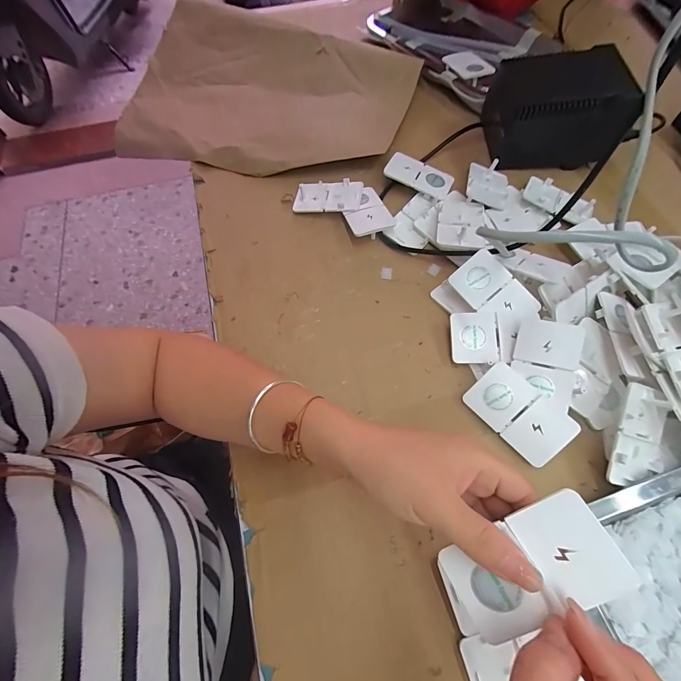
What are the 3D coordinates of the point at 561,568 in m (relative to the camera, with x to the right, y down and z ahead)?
(0.116, 0.120, 0.169)

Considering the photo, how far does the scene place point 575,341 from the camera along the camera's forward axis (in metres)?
0.292

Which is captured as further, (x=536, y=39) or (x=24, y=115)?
(x=24, y=115)

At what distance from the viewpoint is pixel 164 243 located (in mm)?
1426

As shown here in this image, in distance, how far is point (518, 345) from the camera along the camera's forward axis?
0.310m

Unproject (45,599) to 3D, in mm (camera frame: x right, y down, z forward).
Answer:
(-137, 121, 150)

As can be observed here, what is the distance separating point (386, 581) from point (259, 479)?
133 millimetres

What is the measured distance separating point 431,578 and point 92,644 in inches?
8.76

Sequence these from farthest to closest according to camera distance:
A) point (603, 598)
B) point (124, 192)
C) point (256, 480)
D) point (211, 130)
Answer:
point (124, 192), point (211, 130), point (256, 480), point (603, 598)

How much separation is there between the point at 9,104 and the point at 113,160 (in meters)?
0.626

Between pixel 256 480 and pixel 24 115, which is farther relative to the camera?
pixel 24 115

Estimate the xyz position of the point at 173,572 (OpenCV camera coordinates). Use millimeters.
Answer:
(-104, 144, 200)

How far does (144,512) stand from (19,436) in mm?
82

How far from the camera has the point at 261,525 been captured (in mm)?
275

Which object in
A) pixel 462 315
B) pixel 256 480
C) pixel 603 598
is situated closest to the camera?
pixel 603 598

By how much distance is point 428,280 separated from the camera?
0.372 m

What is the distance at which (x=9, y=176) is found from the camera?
1618mm

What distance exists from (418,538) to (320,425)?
142 millimetres

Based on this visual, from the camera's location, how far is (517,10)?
2.062 feet

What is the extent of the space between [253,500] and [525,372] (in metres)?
0.274

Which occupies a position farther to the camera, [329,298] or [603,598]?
[329,298]

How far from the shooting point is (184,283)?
134.3cm

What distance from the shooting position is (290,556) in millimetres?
267
